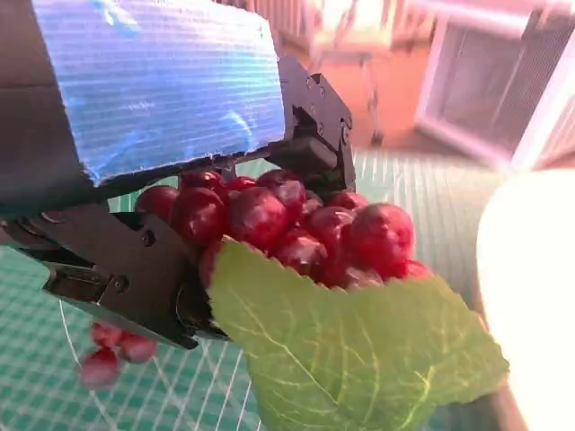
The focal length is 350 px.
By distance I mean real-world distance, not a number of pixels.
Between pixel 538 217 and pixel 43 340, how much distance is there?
30.7 cm

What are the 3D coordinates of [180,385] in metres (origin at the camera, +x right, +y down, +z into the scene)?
(-0.054, 0.085, 0.177)

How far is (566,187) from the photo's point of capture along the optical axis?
222 millimetres

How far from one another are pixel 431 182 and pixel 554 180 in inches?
3.98

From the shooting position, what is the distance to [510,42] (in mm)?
1549

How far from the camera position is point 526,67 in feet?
5.04

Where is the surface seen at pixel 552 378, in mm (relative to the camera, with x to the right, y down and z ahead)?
(134, 81, 175)

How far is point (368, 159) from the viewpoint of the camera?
343 millimetres

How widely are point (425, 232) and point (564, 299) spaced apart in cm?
9.2

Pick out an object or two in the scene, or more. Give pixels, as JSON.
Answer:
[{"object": "grapes", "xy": [283, 224]}, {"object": "green leaf", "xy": [358, 351]}]

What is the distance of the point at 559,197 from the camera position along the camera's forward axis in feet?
0.74

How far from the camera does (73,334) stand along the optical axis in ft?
0.65

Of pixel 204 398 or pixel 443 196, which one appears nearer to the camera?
pixel 204 398

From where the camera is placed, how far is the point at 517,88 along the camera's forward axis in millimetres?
1601

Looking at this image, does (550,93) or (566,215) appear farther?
(550,93)

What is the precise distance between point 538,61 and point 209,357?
6.123 ft

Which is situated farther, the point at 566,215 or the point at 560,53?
the point at 560,53

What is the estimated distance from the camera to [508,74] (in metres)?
1.61
